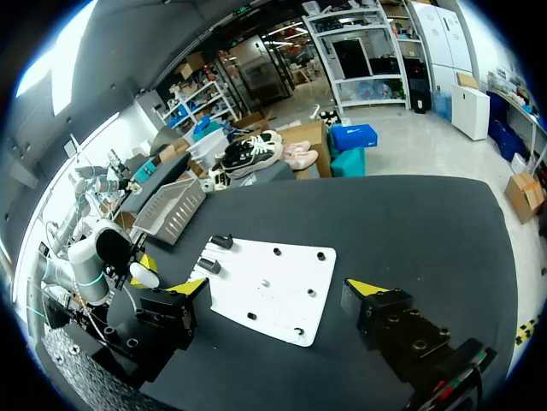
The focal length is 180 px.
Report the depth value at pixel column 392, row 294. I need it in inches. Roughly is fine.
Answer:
Roughly 3 inches
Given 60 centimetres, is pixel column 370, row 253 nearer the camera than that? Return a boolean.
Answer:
True
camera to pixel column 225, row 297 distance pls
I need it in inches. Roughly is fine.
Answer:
Roughly 12 inches
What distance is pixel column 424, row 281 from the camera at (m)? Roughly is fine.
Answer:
Roughly 0.18 metres
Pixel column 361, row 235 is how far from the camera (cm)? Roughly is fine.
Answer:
Roughly 28 centimetres
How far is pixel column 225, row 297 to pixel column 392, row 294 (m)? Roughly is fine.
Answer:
Roughly 0.30 metres
